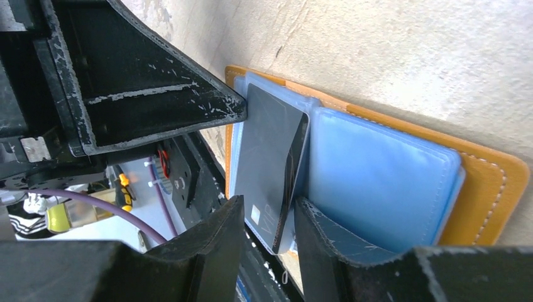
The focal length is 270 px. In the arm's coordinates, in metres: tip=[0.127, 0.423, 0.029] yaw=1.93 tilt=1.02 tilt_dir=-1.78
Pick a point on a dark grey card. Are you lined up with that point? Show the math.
Dark grey card: pixel (270, 157)
Spot straight below the gripper: (274, 201)
Offset right in the picture ≈ -0.006 m
Offset up in the picture ≈ 0.023 m
Picture right, in the arm's axes = (cos(yaw), sin(yaw)) = (cos(1.93), sin(1.93)) = (-0.352, 0.936)
Picture up, in the arm's axes = (-sin(yaw), cos(yaw)) = (-0.936, -0.352)
Move = offset right · picture right + offset up · picture up = -0.006 · (-0.352, 0.936) + 0.023 · (-0.936, -0.352) = (-0.019, -0.014) m
Target = tip + move = (0.127, 0.423) + (-0.019, -0.014) = (0.108, 0.409) m
Distance to move = √((-0.019)² + (-0.014)²) = 0.024 m
Lined up (within 0.02 m)? 0.024 ≥ 0.02, so no
